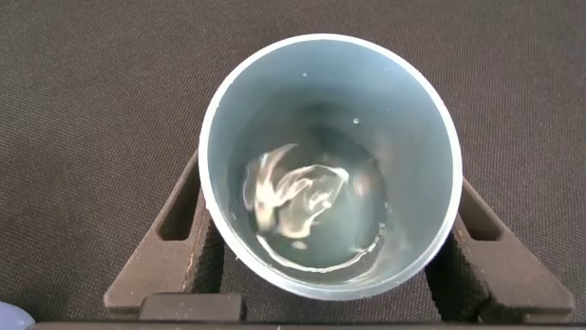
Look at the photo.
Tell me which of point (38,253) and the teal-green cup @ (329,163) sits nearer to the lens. The teal-green cup @ (329,163)
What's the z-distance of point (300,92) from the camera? 10.6 centimetres
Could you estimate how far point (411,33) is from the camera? 21.3 centimetres
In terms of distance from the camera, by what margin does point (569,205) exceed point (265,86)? 7.9 centimetres
